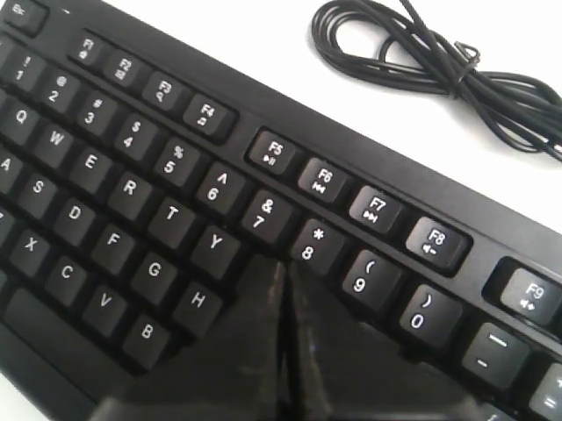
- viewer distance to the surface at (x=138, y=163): 15.6 centimeters
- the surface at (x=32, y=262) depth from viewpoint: 16.1 centimeters
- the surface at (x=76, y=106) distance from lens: 16.5 centimeters
